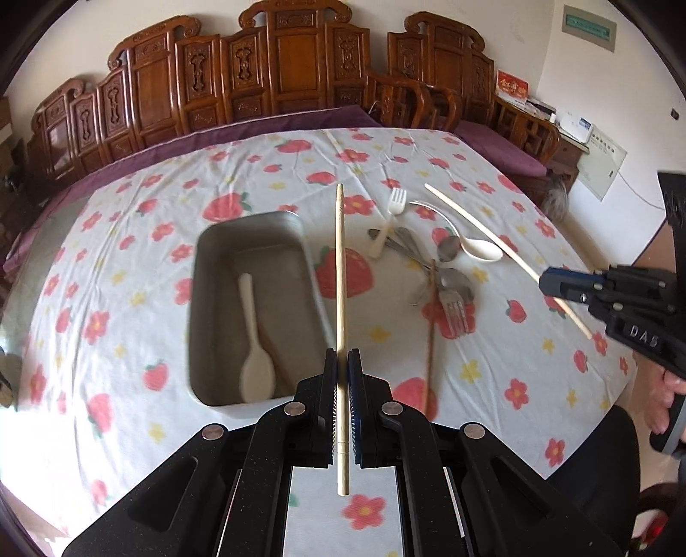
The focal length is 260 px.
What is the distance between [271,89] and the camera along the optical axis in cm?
91.3

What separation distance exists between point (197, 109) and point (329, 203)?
3.536ft

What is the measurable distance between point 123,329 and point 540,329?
21.19 inches

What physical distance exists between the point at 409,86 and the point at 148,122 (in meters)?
1.178

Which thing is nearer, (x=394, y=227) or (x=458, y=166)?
(x=394, y=227)

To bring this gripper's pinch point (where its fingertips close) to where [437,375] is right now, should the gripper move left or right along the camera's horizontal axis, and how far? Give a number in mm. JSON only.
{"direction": "right", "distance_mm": 94}

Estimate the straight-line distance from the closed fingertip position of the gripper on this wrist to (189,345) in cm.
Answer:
14.0

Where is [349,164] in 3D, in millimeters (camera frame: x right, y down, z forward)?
(14, -248, 471)

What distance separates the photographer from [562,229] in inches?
51.14

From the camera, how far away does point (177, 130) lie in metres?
0.897

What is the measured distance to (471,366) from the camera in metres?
0.247

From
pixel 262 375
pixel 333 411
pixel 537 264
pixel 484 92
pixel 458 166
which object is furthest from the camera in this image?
pixel 484 92

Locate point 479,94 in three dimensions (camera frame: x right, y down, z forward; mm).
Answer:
(806, -1164, 1066)

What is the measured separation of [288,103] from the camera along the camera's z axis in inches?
38.75

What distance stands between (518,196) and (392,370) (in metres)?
0.505

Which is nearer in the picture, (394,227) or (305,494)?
(305,494)

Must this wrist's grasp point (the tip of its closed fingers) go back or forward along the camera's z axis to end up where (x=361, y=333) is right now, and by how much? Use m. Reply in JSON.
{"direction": "forward", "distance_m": 0.134}

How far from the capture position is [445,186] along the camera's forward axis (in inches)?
17.70

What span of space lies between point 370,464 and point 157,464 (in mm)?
241

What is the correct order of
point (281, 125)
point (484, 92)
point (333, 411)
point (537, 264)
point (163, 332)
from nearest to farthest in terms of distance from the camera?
point (333, 411) → point (163, 332) → point (537, 264) → point (281, 125) → point (484, 92)

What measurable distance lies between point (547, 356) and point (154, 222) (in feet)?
2.050

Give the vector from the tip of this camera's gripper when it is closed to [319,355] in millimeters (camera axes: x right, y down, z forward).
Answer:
(-22, 27, 119)

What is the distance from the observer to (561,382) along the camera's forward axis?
229 mm

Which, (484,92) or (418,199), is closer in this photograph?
(418,199)

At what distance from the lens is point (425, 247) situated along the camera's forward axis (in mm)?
343

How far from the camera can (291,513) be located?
0.160 metres

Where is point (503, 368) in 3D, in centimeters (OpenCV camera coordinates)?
(17.8, 8.5, 24.4)
